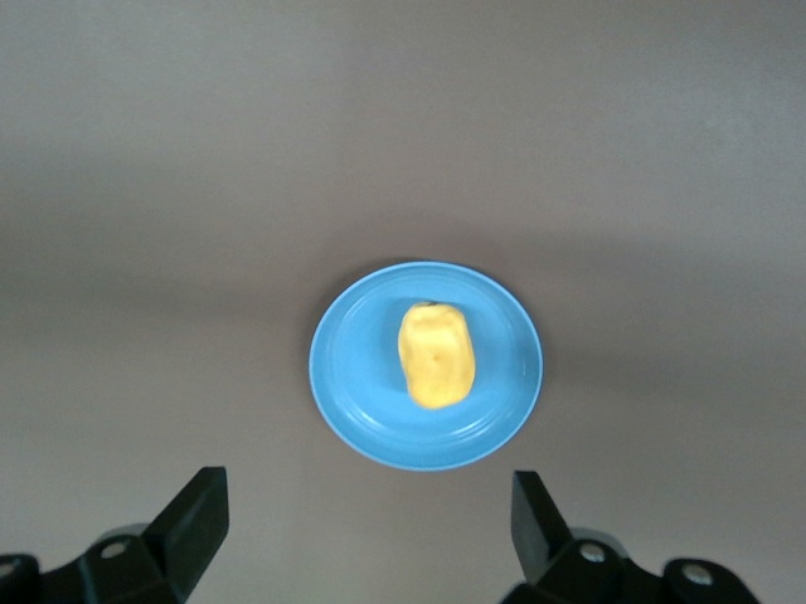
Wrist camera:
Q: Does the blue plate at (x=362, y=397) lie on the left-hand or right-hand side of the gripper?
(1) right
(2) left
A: (2)
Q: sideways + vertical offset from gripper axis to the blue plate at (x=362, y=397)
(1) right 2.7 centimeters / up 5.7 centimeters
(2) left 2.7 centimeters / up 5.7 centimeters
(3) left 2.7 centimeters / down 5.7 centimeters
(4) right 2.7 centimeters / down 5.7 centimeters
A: (3)
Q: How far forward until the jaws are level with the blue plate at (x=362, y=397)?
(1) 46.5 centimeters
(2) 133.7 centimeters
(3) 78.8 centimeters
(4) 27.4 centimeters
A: (4)
